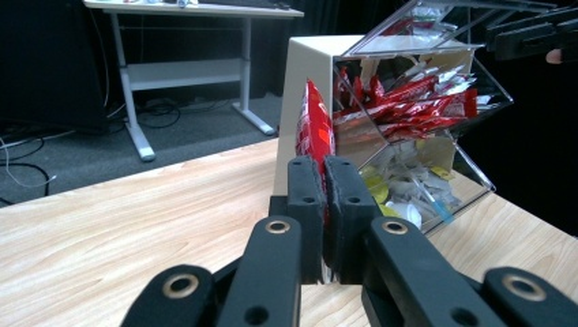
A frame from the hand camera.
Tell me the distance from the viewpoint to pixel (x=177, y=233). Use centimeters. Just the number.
39.0

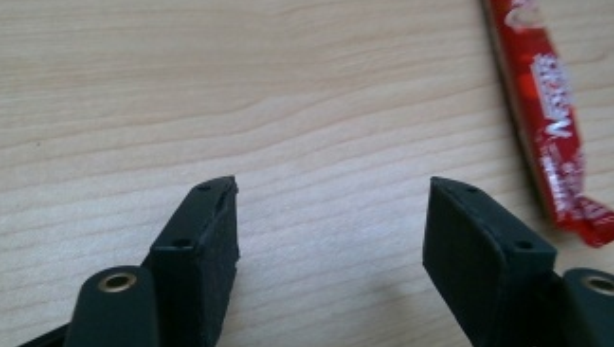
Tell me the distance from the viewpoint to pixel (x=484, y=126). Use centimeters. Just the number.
15.6

